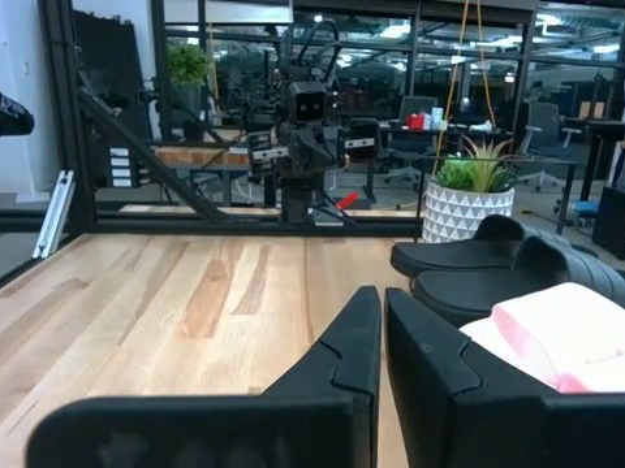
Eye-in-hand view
Could you estimate how far the point at (599, 26) is from the camera?
Answer:
~4251 mm
Give me the direct distance from the point at (68, 216) to the point at (219, 247).
Answer:
~253 mm
If I'm looking through this camera, how far away is the point at (68, 216)?
Answer:
~723 mm
From where this photo was taken, how far away is the point at (288, 73)?
Answer:
~607 mm
How much distance lies between the point at (288, 73) and the point at (59, 263), point to point?
Answer:
~420 mm
